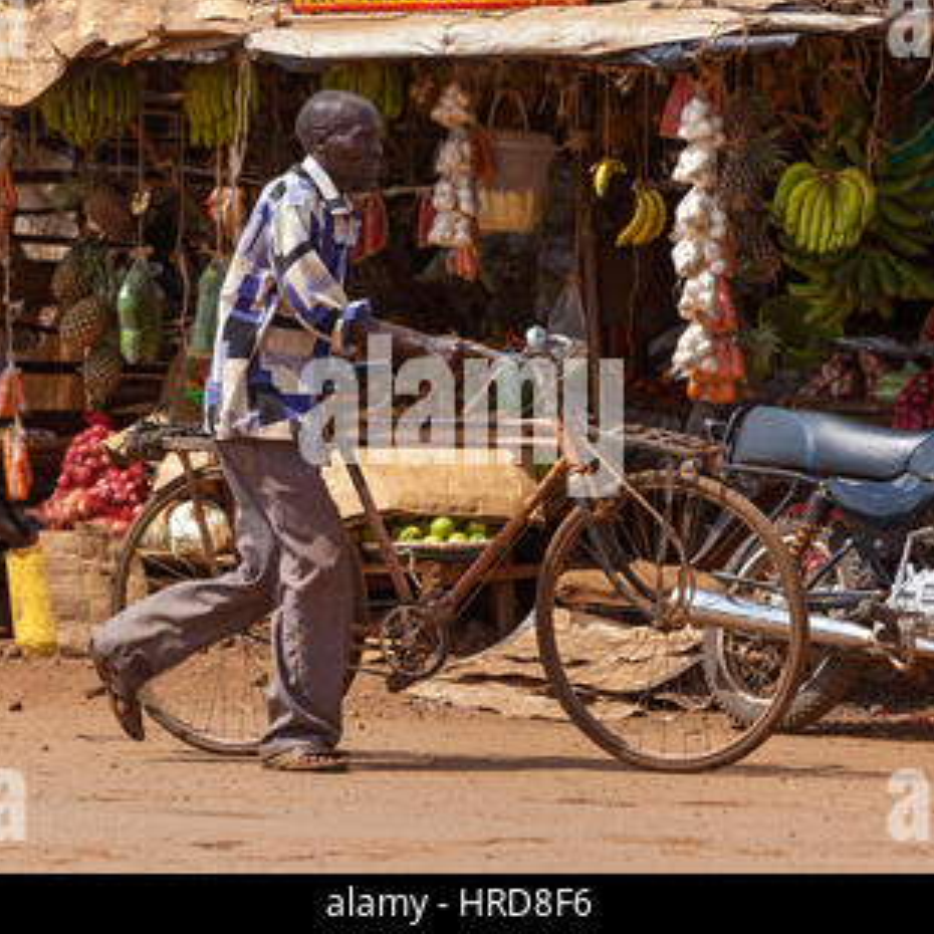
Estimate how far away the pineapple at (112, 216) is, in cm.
1705.2
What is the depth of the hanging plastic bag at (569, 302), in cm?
1585.7
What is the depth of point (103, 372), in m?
17.19
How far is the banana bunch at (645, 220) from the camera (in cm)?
1558.4
